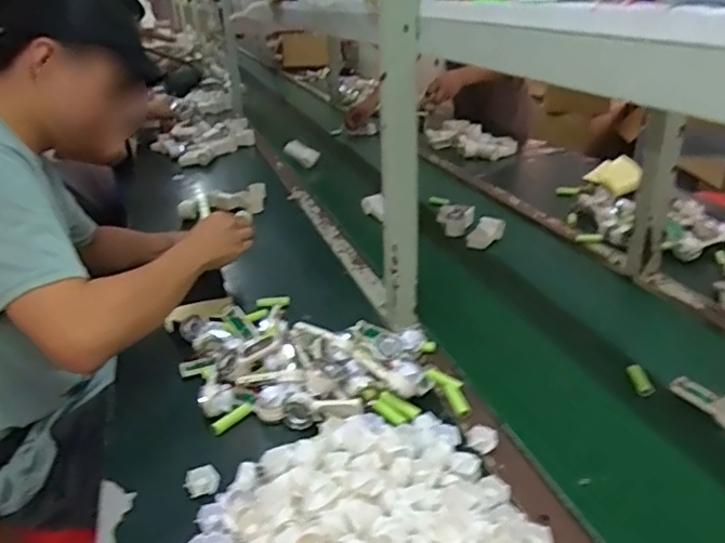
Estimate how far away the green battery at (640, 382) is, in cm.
77.3
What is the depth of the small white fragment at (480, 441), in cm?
67.3
